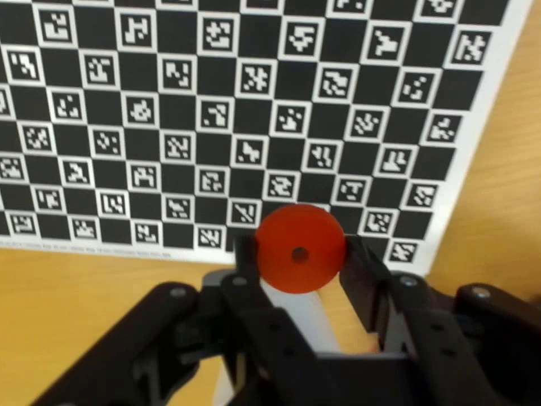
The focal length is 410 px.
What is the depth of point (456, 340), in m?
0.09
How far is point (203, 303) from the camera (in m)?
0.12
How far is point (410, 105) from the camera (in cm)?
21.0
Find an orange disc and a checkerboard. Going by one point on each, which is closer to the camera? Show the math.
Orange disc: pixel (299, 234), depth ~ 15.9 cm
Checkerboard: pixel (144, 119), depth ~ 22.3 cm
Depths: 15.9 < 22.3
Closer: orange disc
